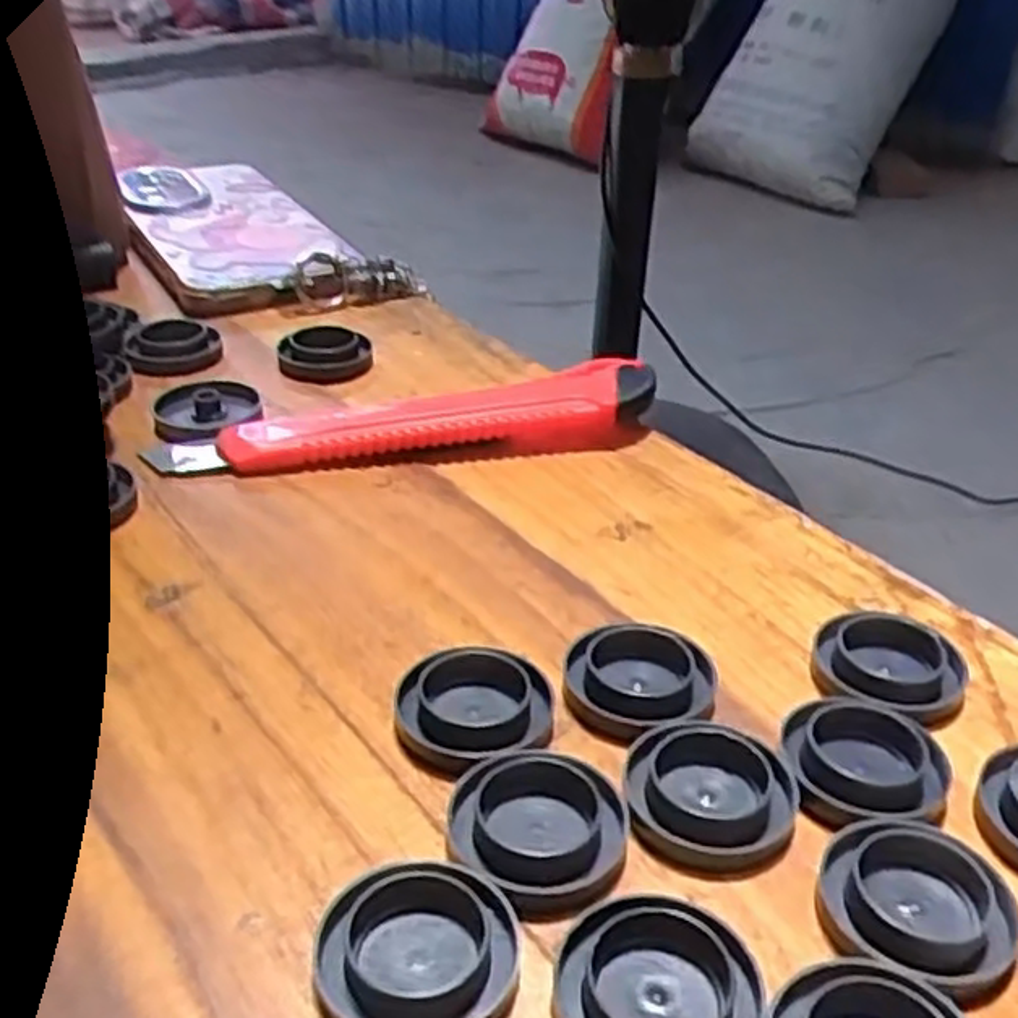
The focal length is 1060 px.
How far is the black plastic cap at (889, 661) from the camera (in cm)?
24.0
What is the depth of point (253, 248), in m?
0.472
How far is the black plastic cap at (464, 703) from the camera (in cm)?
22.2
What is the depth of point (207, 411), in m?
0.338
